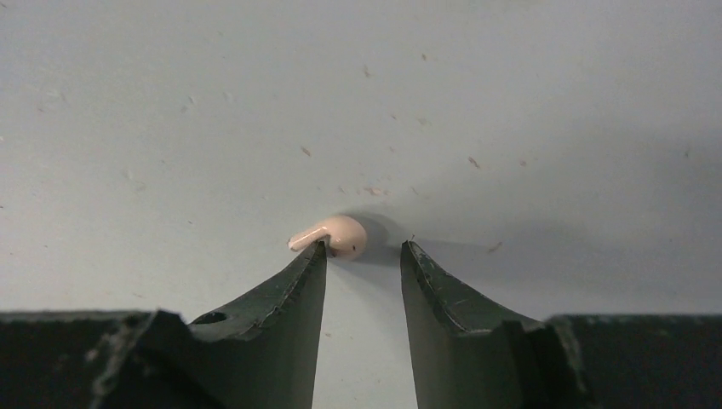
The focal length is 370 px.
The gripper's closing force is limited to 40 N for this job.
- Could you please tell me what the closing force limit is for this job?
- The closing force limit is 40 N.
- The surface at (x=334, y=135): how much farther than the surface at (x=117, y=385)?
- approximately 0.102m
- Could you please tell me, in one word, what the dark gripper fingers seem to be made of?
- Plastic
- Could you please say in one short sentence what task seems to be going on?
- The gripper seems to be picking up or placing a small object on the surface.
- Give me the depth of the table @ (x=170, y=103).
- approximately 0.131m
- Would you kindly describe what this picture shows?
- Two dark gripper fingers point toward a small, curved, peach-coloured object on a pale grey surface scattered with tiny reddish-brown specks.
